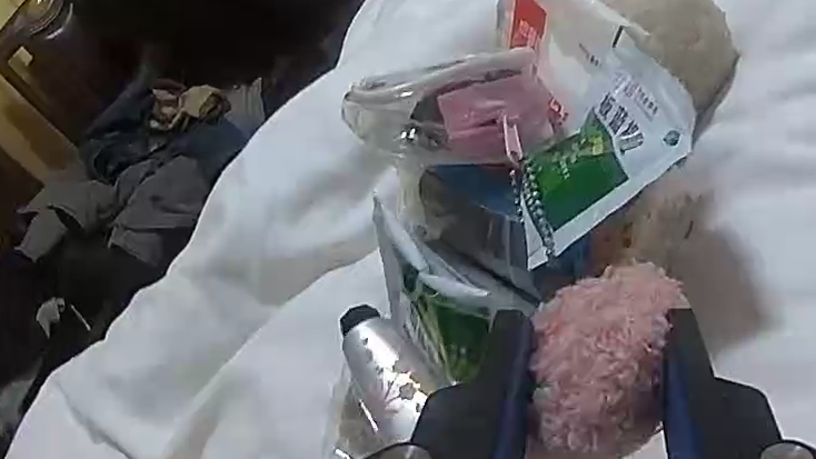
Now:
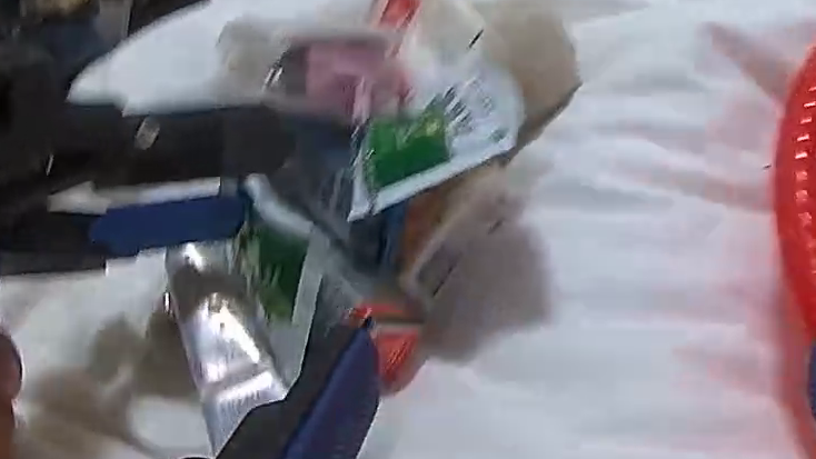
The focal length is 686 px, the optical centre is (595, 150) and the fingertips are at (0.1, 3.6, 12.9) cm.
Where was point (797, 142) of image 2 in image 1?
out of view
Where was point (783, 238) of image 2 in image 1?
out of view
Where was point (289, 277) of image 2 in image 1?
[477, 346]
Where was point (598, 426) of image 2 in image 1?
out of view
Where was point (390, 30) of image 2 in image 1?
[524, 50]
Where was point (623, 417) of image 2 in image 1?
out of view
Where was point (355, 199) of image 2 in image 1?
[530, 245]
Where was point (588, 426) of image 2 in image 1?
out of view
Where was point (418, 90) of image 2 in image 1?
[570, 107]
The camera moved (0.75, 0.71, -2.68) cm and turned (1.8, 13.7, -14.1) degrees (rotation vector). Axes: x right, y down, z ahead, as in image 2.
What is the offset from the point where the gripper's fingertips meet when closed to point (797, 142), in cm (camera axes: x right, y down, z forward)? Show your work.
In image 1: out of view, so can't triangulate
Depth ≈ 23.7 cm
Right of the camera ≈ 7.2 cm
Down from the camera ≈ -0.3 cm
From the fingertips = (right, down, depth) − fingertips = (7.2, -0.3, 23.7) − (0.1, 3.6, 12.9) = (7.1, -3.9, 10.8) cm
Is that point where the fingertips would close? no
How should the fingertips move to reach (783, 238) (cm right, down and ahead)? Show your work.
In image 1: out of view, so can't triangulate
Depth ≈ 21.5 cm
Right of the camera ≈ 6.1 cm
Down from the camera ≈ 2.8 cm
From the fingertips = (right, down, depth) − fingertips = (6.1, 2.8, 21.5) − (0.1, 3.6, 12.9) = (6.0, -0.8, 8.6) cm
Is that point where the fingertips would close? no
